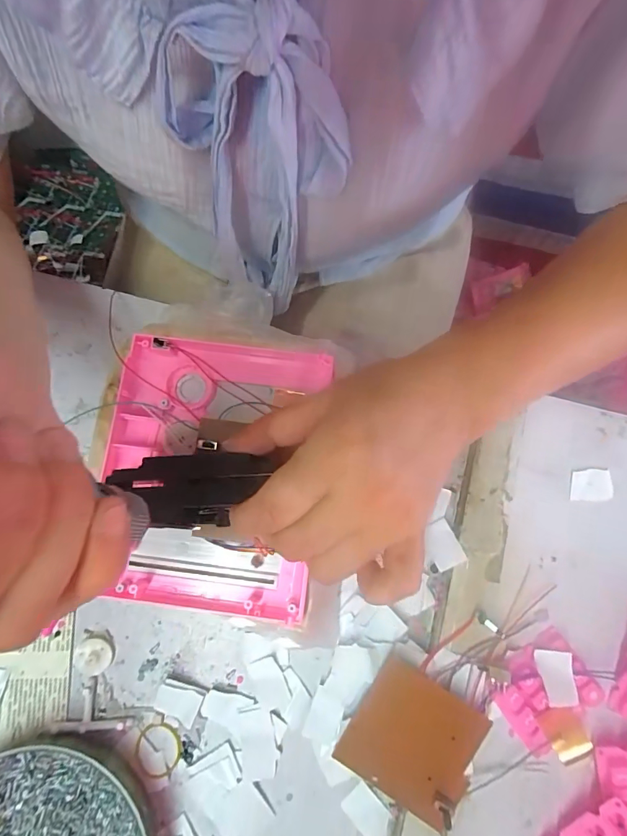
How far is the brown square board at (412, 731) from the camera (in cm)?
25.6
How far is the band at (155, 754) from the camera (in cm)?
26.6
